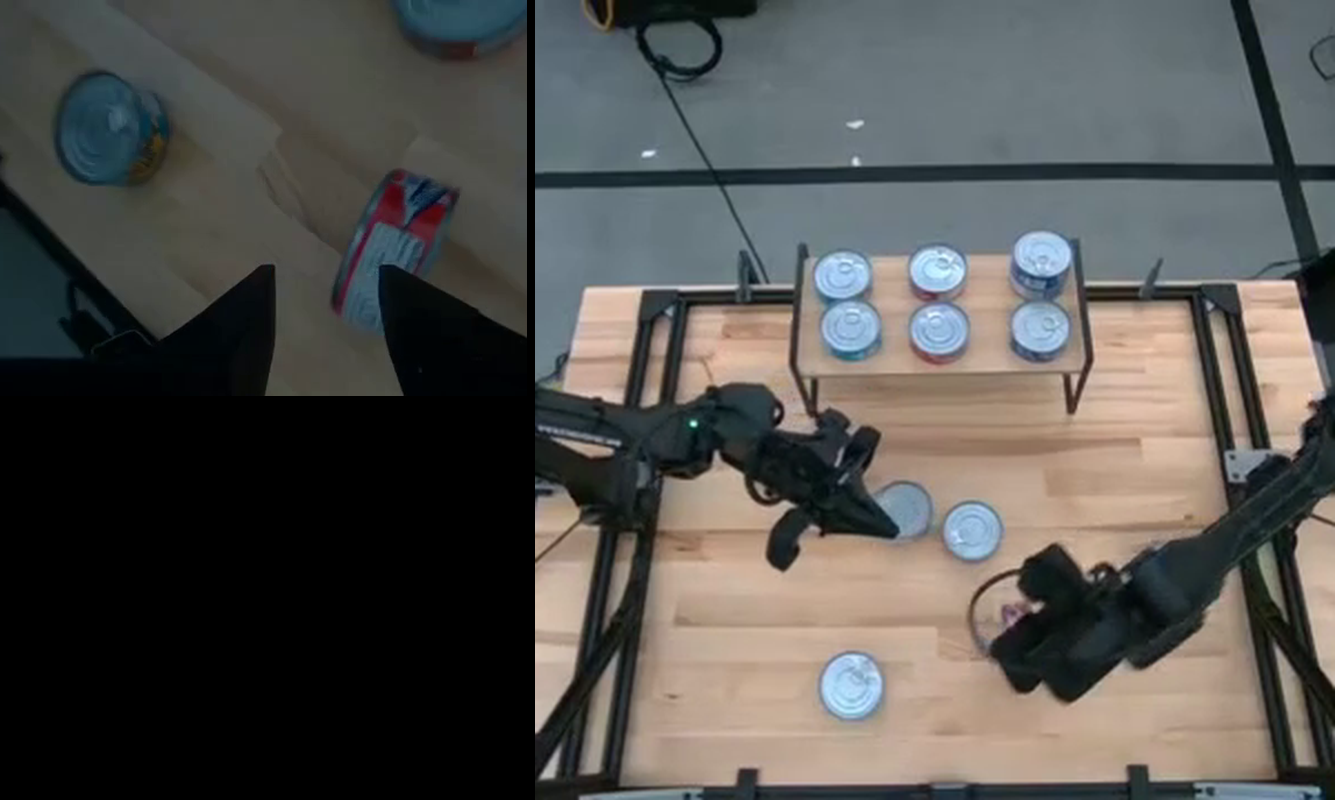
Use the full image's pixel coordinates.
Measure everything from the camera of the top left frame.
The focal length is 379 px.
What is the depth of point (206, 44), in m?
0.29
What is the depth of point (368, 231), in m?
0.16
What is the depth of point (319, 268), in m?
0.26
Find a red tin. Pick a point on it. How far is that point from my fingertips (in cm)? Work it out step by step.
Where the fingertips would meet: at (329, 275), depth ≈ 10.9 cm
Red tin: at (391, 249), depth ≈ 16.1 cm
Forward = object depth − fingertip depth = 16.1 − 10.9 = 5.2 cm
Right of the fingertips ≈ 3.1 cm
Down from the fingertips ≈ -0.2 cm
Distance = √(forward² + right² + down²) = √(5.2² + 3.1² + (-0.2)²) = 6.1 cm
